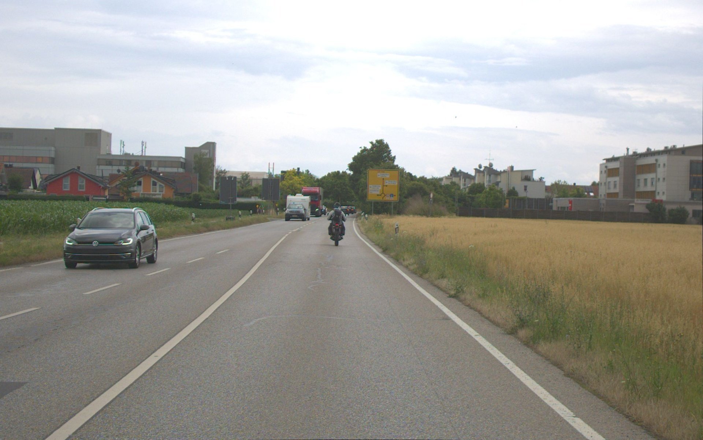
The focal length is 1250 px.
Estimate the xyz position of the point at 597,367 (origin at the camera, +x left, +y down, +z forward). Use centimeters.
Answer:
(-241, 146, 1219)

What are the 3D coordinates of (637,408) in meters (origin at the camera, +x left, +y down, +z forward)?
(-2.24, 1.49, 9.74)

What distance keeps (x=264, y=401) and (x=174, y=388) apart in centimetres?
93

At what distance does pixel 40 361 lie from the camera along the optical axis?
487 inches

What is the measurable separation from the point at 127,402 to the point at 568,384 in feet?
13.5

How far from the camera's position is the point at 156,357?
12.9 meters

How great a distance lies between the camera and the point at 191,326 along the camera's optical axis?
16333 mm

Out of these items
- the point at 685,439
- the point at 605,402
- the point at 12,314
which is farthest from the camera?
the point at 12,314

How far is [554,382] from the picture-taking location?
460 inches

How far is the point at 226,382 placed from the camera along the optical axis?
11.2 meters

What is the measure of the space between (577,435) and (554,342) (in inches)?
214

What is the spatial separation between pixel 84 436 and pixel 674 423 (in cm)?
410

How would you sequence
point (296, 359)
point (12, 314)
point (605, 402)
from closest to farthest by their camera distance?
point (605, 402), point (296, 359), point (12, 314)

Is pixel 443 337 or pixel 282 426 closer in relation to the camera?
pixel 282 426

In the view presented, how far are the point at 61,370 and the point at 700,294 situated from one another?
7838 millimetres

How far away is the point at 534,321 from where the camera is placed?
15.7 m

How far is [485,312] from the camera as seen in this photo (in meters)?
19.9

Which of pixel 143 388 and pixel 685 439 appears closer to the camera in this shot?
pixel 685 439

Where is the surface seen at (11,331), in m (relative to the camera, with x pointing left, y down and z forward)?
(4.16, 1.41, 15.44)

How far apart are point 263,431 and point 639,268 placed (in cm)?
1196

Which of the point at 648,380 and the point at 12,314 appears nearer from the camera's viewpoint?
the point at 648,380

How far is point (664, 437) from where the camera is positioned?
8.68 m

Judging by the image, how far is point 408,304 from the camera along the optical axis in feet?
69.8
